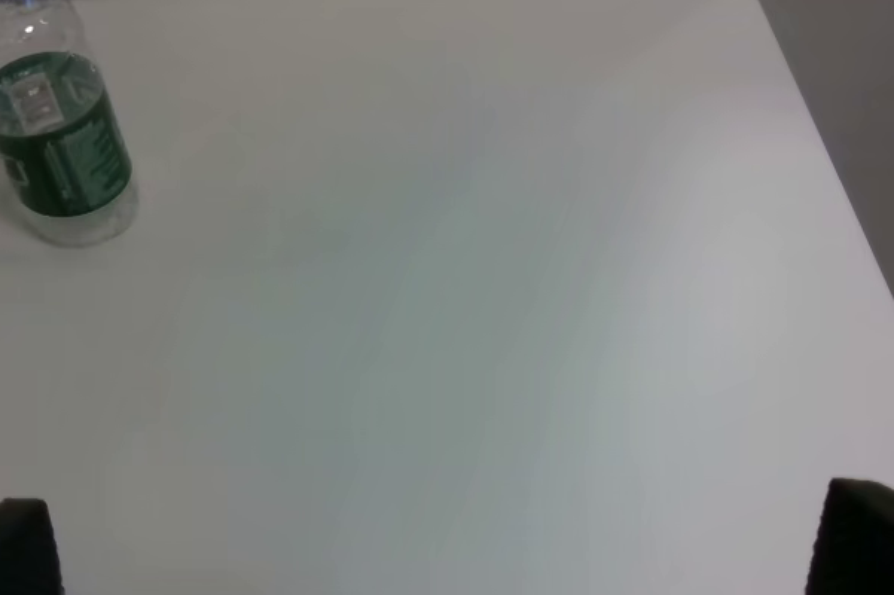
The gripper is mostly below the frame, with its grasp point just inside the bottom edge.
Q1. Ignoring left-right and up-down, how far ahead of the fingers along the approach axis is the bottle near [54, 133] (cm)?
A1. Approximately 29.1 cm.

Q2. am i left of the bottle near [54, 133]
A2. Nope.

